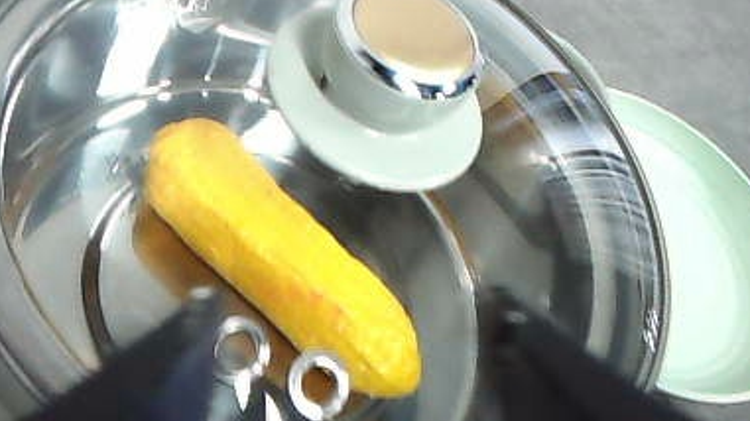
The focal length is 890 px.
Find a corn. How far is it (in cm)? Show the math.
Position in the image: (282, 252)
Endpoints: (155, 138), (410, 390)
Span in the image = √((410 - 155)² + (390 - 138)²) = 359 px
Actual span ≈ 13.4 cm
Depth = focal length × actual span / span in the image = 890 × 13.4 / 359 = 33.2 cm
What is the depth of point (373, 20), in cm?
25.0
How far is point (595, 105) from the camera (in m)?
0.354
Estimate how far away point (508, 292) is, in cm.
37.5
